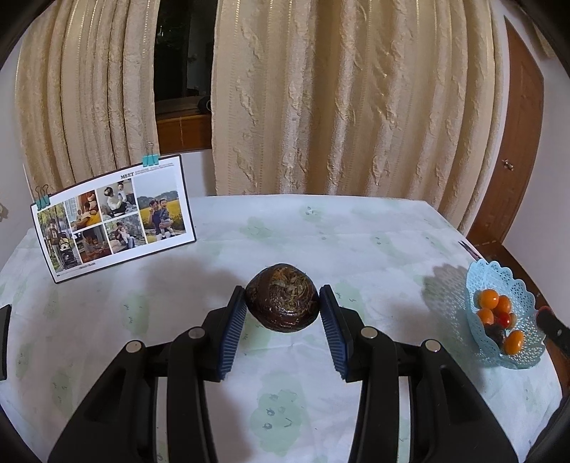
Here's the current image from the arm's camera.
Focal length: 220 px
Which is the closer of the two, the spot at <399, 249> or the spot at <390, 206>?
The spot at <399, 249> sits closer.
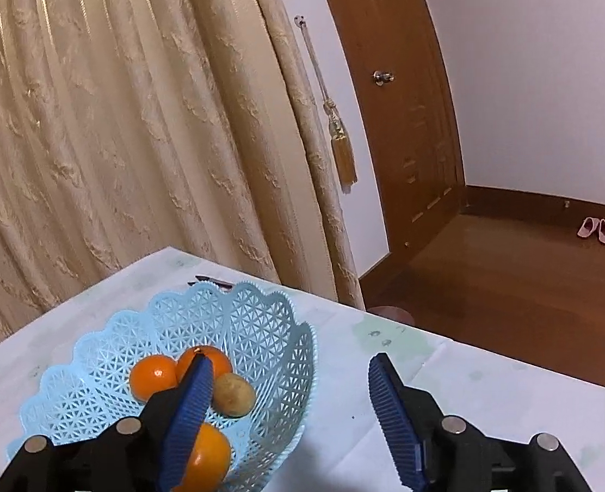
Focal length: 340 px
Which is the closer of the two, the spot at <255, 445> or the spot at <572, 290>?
The spot at <255, 445> sits closer.
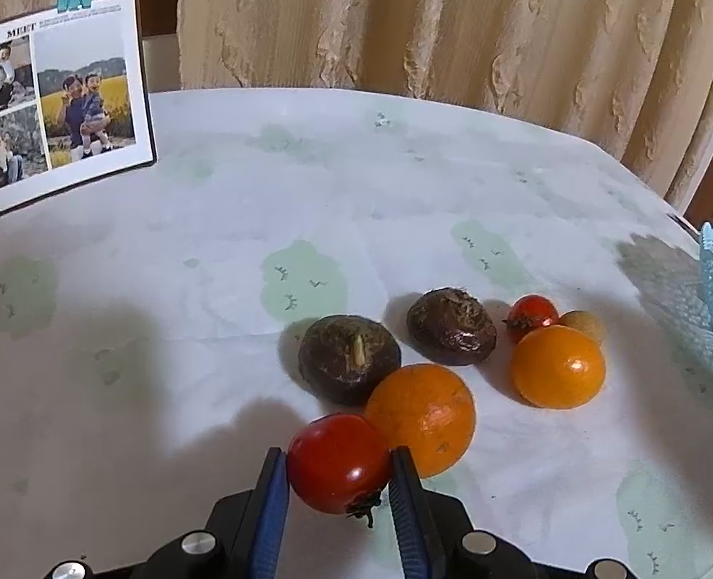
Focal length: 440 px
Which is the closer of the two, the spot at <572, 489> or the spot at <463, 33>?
The spot at <572, 489> sits closer.
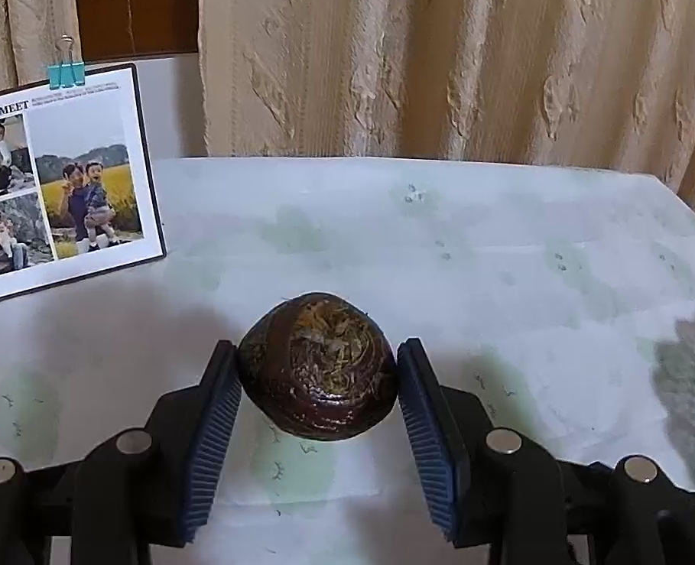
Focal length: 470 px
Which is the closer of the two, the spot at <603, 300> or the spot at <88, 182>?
The spot at <88, 182> sits closer.
